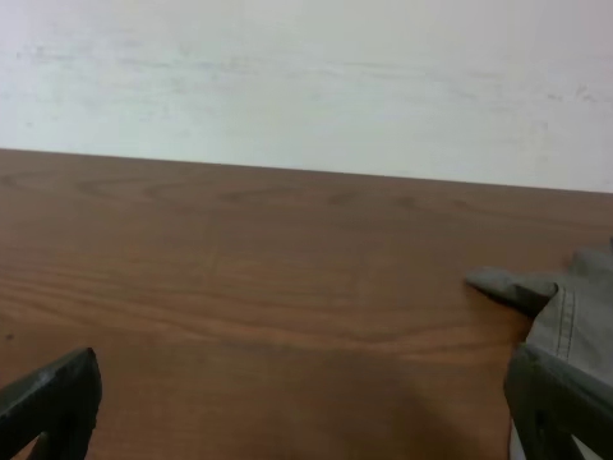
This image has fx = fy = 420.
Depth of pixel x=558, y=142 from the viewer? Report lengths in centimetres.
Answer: Pixel x=558, y=142 sits about 56.6 centimetres away.
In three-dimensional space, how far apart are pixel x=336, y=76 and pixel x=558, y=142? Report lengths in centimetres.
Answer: ~31.7 centimetres
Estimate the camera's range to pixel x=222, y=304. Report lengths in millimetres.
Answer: 358 millimetres.
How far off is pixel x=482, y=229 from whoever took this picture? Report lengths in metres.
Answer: 0.494 metres.
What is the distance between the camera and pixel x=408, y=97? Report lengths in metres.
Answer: Its depth is about 0.538 metres.
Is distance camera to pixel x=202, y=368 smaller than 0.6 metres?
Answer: yep
